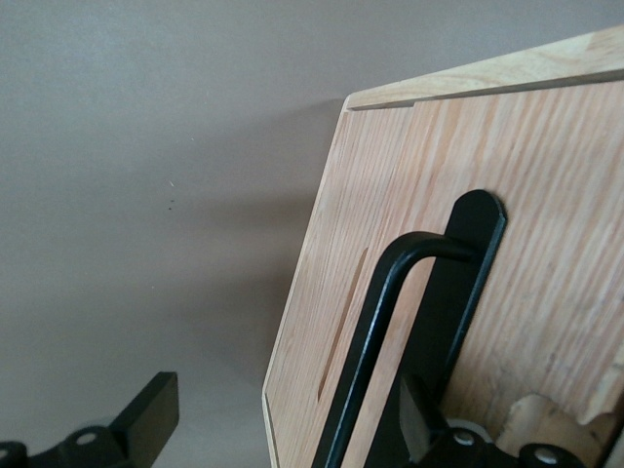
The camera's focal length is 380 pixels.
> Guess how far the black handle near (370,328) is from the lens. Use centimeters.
roughly 13.5 centimeters
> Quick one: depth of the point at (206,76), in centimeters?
roughly 33.0 centimeters
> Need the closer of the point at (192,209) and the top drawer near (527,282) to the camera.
the top drawer near (527,282)
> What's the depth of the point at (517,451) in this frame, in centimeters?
roughly 11.5 centimeters
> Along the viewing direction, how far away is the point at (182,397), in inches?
roughly 16.2 inches
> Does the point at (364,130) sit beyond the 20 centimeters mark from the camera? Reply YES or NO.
YES
